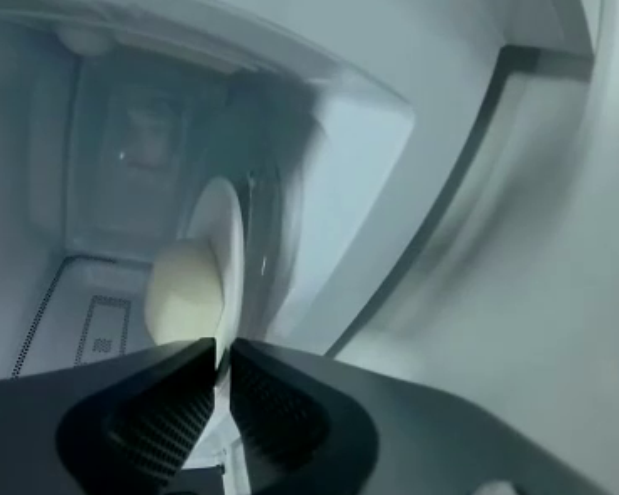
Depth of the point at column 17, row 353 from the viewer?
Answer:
0.14 metres
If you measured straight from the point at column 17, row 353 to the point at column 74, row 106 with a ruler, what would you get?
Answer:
0.29 metres
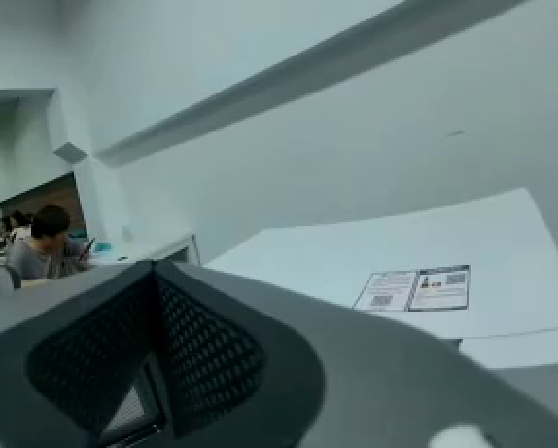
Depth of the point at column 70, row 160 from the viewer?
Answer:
2.14 metres
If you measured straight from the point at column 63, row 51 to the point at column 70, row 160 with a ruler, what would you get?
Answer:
1.03 metres
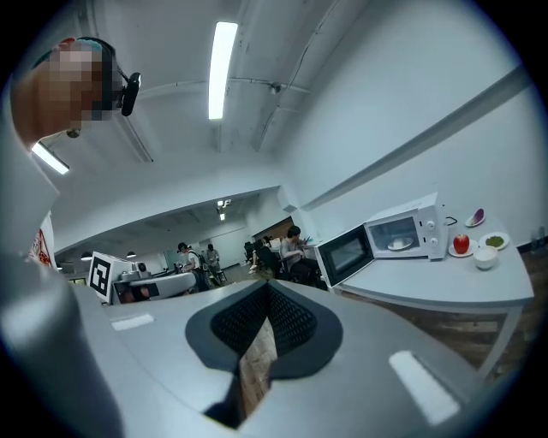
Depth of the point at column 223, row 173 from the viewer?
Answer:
2.55 metres
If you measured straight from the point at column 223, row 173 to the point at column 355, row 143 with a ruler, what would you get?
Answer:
2.42 metres
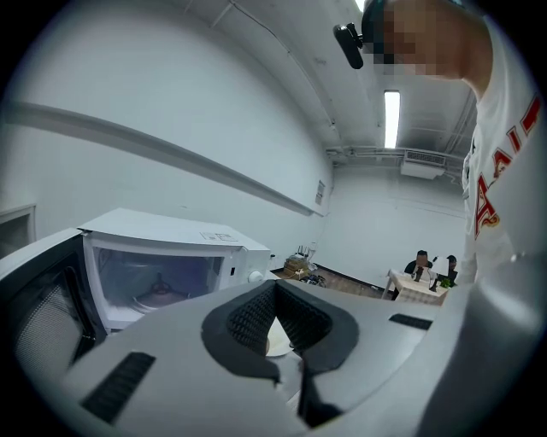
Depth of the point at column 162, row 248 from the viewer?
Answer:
0.20 metres
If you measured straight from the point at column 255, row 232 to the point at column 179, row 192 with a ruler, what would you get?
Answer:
1.14 metres
